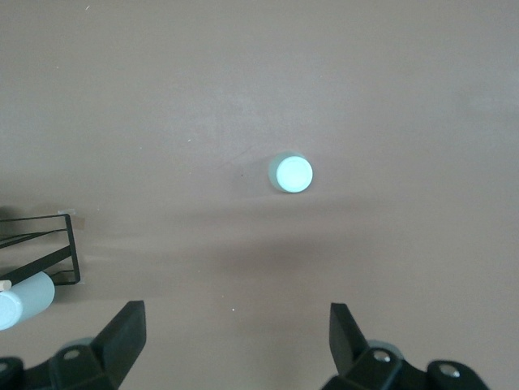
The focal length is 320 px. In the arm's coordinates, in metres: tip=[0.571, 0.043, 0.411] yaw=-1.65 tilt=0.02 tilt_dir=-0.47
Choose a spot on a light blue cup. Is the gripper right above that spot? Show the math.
Light blue cup: pixel (29, 296)
Going straight down, the gripper lands at: (251, 207)
Error right in the picture ≈ -0.324 m
Error up in the picture ≈ -0.111 m
Picture right, in the arm's axes = (cos(yaw), sin(yaw)) = (cos(-1.65), sin(-1.65)) = (-0.079, -0.997)
Picture up, in the arm's axes = (-sin(yaw), cos(yaw)) = (0.997, -0.079)
Move = error right × picture right + error up × picture up = -0.324 × (-0.079, -0.997) + (-0.111) × (0.997, -0.079) = (-0.085, 0.332) m
Target = tip + move = (0.571, 0.043) + (-0.085, 0.332) = (0.486, 0.375) m
Distance to move = √((-0.085)² + 0.332²) = 0.343 m
Lined up (within 0.02 m)? 0.343 ≥ 0.02, so no
